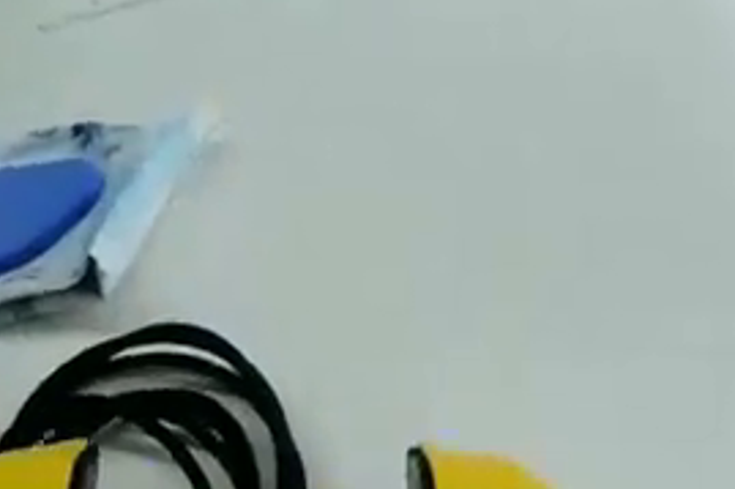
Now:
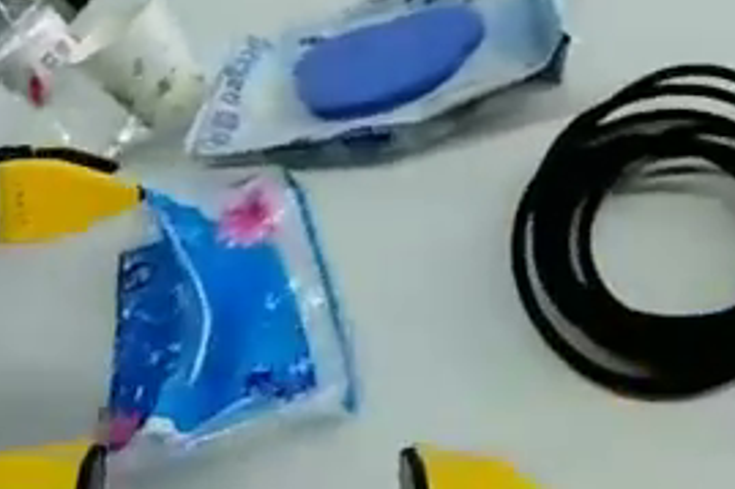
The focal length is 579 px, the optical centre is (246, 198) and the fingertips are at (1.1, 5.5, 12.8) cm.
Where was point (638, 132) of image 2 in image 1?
[108, 394]
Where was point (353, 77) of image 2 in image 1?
out of view
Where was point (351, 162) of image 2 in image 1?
out of view
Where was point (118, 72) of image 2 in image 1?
out of view
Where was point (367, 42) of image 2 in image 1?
[8, 188]
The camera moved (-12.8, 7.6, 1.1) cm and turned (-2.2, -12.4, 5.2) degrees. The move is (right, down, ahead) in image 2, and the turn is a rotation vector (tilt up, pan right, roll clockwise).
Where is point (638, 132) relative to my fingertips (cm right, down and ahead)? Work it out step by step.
Match in image 1: (108, 394)
Lens distortion: too large to triangulate
Estimated depth ≈ 17.1 cm
Right of the camera ≈ 13.9 cm
Down from the camera ≈ -2.3 cm
From the fingertips = (right, down, depth) - fingertips = (13.9, -2.3, 17.1) - (1.1, 5.5, 12.8) = (12.8, -7.8, 4.3) cm
Would closing now pinch that exact spot? no
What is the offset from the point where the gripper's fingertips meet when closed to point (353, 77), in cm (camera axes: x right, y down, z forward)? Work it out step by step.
Match in image 1: out of view, so can't triangulate
Estimated depth ≈ 28.6 cm
Right of the camera ≈ 5.4 cm
Down from the camera ≈ -6.1 cm
From the fingertips = (right, down, depth) - fingertips = (5.4, -6.1, 28.6) - (1.1, 5.5, 12.8) = (4.3, -11.6, 15.8) cm
Would closing now pinch that exact spot? no
